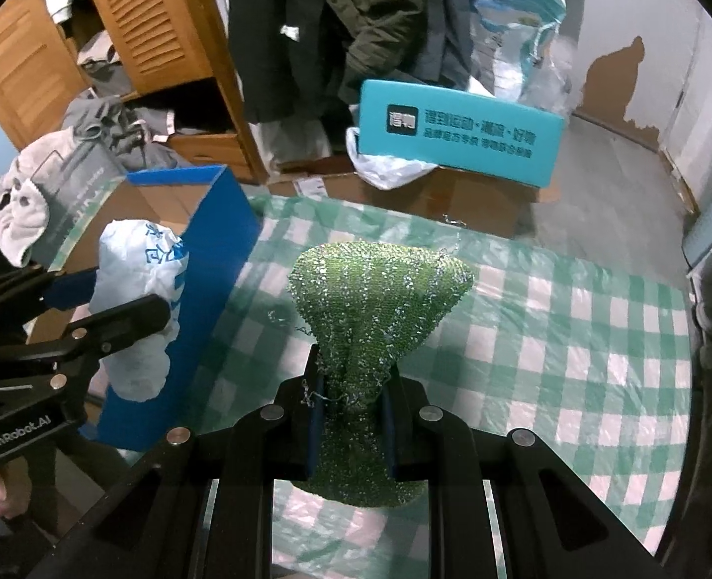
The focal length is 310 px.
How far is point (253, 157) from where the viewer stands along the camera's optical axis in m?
0.868

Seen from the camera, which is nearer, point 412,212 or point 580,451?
point 580,451

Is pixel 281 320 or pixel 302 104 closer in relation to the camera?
pixel 281 320

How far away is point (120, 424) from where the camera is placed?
7.36 inches

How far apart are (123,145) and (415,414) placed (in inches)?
45.56

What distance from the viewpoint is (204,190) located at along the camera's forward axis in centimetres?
33.1

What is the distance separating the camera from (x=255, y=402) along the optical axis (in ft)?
0.910

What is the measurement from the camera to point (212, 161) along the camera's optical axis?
0.900 metres

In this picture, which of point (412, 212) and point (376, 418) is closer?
point (376, 418)

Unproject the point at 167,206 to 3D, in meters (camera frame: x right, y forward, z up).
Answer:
(-0.284, 0.387, 0.123)

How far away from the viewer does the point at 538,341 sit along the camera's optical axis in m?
0.283

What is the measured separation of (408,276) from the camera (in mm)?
101

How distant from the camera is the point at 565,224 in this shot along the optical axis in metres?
0.774

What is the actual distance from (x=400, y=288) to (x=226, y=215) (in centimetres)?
26.8

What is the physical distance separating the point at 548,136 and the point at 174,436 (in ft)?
1.830

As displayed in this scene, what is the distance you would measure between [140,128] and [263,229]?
894 millimetres

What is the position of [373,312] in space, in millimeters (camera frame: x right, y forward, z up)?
(6, 100, -7)

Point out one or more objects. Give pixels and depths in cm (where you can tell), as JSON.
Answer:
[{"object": "green mesh scrubber", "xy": [378, 299]}, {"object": "tabletop", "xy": [586, 354], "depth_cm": 26.4}]
